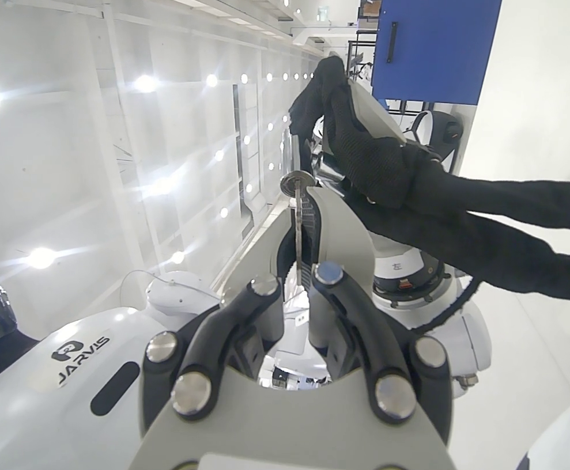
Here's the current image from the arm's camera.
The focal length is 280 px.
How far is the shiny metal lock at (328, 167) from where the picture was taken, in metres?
Around 0.183m.
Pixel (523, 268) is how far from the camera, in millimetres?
The camera is 141mm from pixel (523, 268).
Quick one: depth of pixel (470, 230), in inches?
5.9in, roughly.
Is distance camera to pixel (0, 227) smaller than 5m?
yes
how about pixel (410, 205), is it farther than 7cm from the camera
yes
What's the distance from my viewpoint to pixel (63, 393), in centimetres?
It's roughly 29.6cm from the lens.
